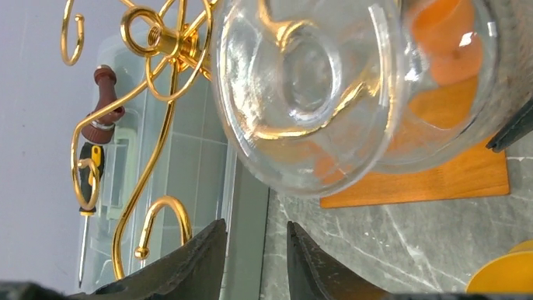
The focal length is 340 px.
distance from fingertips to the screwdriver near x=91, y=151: 15 in.
